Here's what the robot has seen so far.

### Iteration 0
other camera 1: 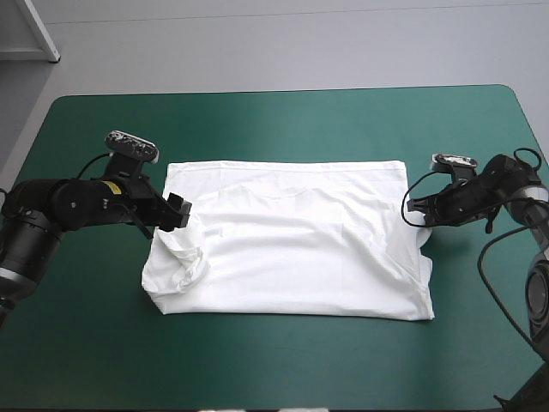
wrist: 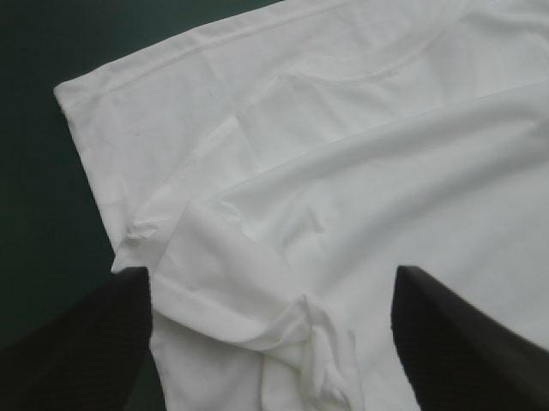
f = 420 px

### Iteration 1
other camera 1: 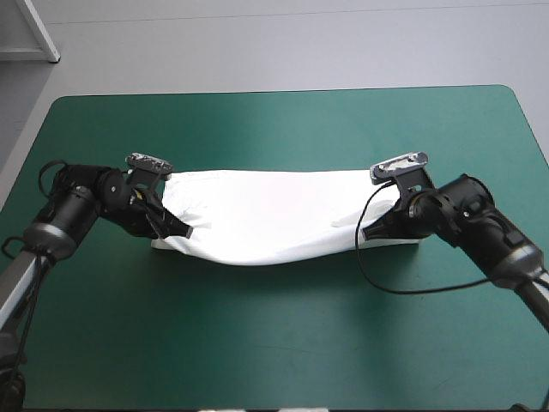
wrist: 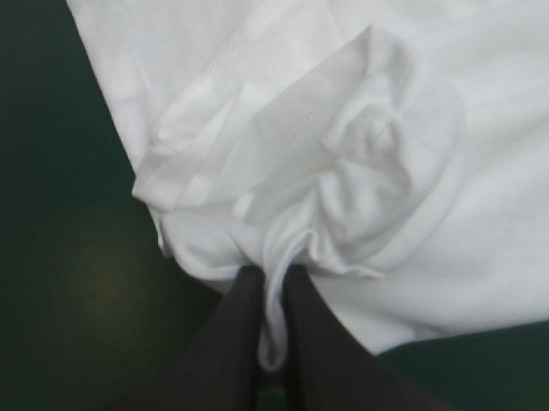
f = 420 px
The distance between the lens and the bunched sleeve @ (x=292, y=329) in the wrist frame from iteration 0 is 297 millimeters.
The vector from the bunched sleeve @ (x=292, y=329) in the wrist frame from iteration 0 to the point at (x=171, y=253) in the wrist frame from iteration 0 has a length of 101 millimeters.
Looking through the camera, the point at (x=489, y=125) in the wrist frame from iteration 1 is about 197 millimeters away.
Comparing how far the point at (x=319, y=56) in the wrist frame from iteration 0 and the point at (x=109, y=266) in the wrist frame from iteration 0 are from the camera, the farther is the point at (x=319, y=56) in the wrist frame from iteration 0.
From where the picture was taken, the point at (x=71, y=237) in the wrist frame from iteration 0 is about 311 millimeters away.
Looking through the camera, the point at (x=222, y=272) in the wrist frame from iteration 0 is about 306 millimeters away.
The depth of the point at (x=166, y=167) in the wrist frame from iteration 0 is 328 millimeters.
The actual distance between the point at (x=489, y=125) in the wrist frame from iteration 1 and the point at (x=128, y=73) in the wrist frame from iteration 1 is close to 171 millimeters.
